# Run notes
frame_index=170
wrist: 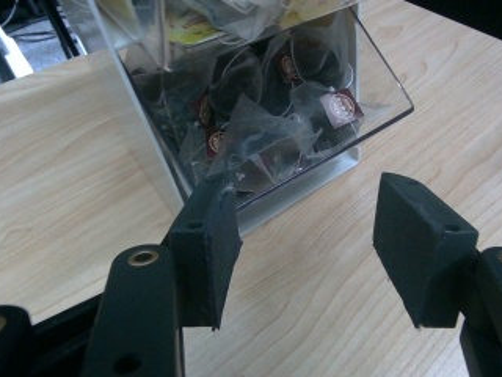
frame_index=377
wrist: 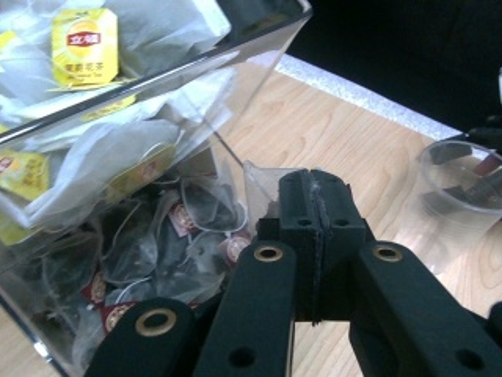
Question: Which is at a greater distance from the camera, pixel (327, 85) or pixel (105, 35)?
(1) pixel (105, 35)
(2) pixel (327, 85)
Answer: (2) pixel (327, 85)

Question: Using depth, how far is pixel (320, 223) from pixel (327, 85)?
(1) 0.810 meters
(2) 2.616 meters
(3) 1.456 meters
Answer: (3) 1.456 meters

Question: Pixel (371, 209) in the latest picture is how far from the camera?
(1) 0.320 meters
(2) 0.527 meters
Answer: (1) 0.320 meters

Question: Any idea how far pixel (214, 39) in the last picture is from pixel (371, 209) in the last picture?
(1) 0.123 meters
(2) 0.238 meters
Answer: (2) 0.238 meters

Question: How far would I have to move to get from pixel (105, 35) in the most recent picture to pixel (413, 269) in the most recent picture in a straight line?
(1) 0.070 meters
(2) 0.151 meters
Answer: (2) 0.151 meters

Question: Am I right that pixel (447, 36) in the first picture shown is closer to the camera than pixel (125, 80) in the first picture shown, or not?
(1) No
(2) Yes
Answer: (1) No

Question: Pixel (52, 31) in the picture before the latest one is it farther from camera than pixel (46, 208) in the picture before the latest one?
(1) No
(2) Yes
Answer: (2) Yes

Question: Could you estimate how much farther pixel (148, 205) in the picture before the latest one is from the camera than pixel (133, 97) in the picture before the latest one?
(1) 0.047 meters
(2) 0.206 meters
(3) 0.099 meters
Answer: (3) 0.099 meters

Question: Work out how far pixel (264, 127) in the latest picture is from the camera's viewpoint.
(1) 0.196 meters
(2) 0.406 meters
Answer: (2) 0.406 meters

